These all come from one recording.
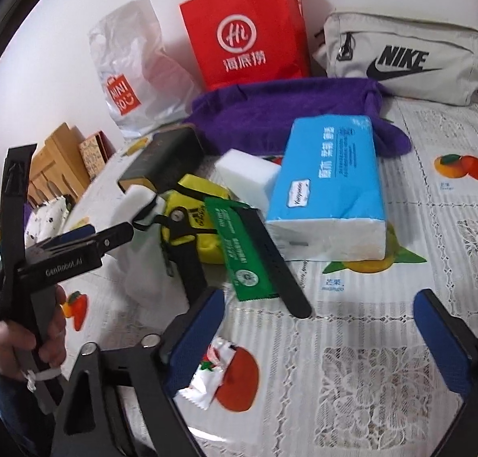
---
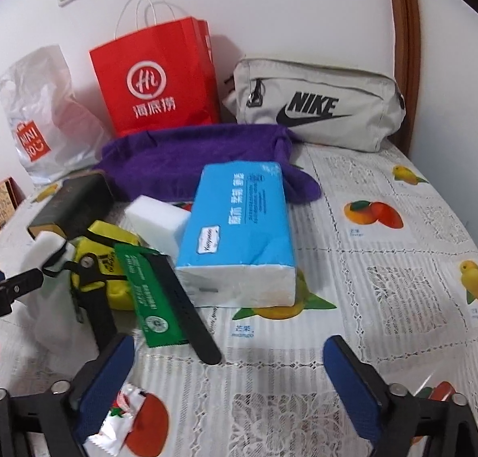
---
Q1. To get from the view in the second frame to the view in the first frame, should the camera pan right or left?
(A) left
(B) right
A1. (A) left

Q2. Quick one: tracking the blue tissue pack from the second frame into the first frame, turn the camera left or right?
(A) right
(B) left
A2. (A) right

